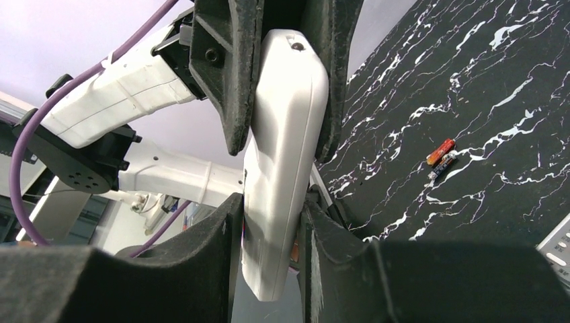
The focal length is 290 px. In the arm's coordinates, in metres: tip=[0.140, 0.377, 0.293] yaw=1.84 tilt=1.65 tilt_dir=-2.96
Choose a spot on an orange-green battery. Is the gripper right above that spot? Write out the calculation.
Orange-green battery: at (448, 145)
Where the gripper would land: (498, 318)
Gap right in the picture ≈ 0.047 m (measured parallel to the ground, though from here the point appears left of the landing spot)
Gap up in the picture ≈ 0.204 m
Picture right, in the arm's axes = (cos(yaw), sin(yaw)) = (cos(1.84), sin(1.84)) = (-0.266, 0.964)
Picture up, in the arm's axes = (-sin(yaw), cos(yaw)) = (-0.964, -0.266)
Move = gap right · picture right + gap up · picture up = 0.047 · (-0.266, 0.964) + 0.204 · (-0.964, -0.266) = (-0.209, -0.009) m
Target = tip + move = (0.140, 0.377) + (-0.209, -0.009) = (-0.069, 0.368) m
Length of the move = √((-0.209)² + (-0.009)²) = 0.209 m
Lined up (within 0.02 m)? 0.209 ≥ 0.02, so no
